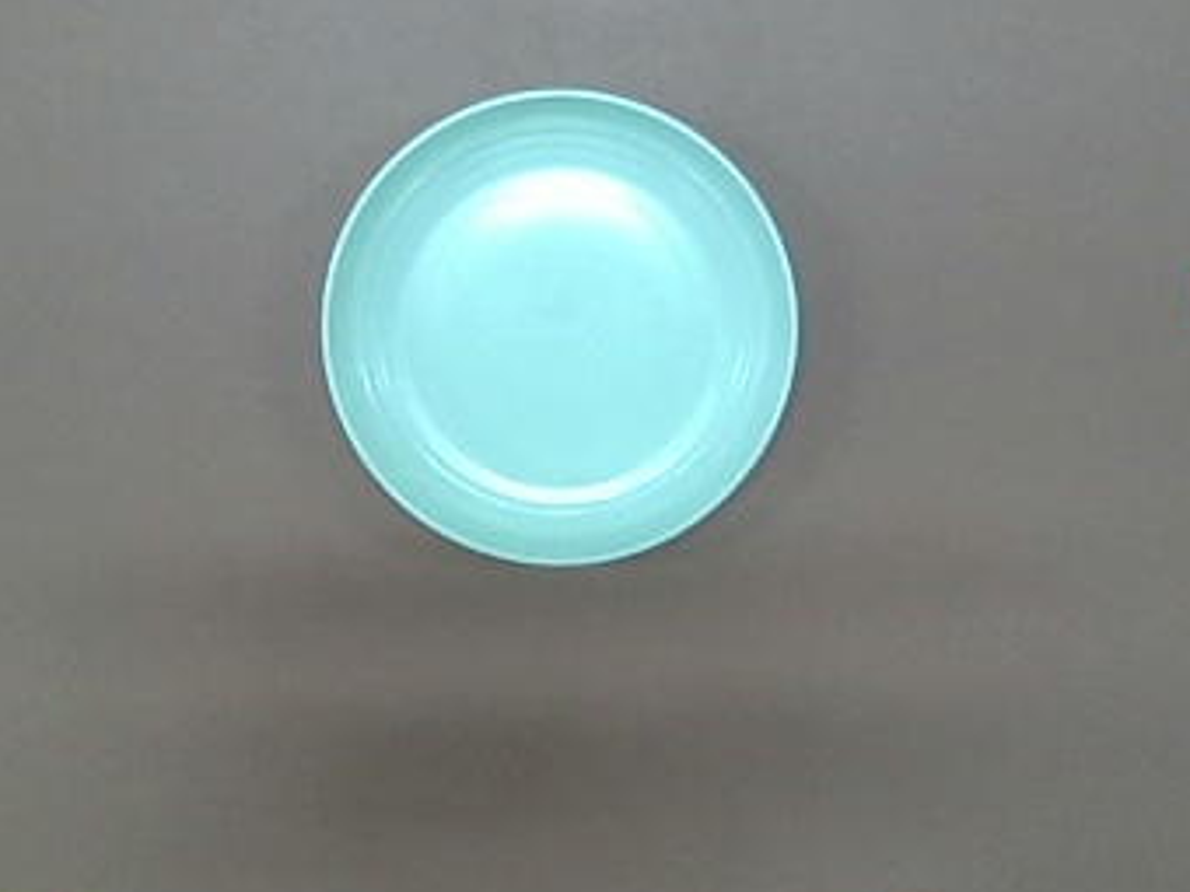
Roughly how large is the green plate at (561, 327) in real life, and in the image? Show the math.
Real size ≈ 19.6 cm
Edge pixels: (323, 328), (796, 328)
Apparent size = 796 − 323 = 473 px
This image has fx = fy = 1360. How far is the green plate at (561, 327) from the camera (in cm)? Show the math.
Distance = focal length × real size ÷ apparent size = 1360 × 19.6 ÷ 473 = 56.4 cm
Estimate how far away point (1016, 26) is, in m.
0.569
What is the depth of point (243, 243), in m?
0.580
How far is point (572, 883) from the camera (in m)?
0.619
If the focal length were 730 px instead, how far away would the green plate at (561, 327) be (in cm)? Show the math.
Distance = focal length × real size ÷ apparent size = 730 × 19.6 ÷ 473 = 30.2 cm
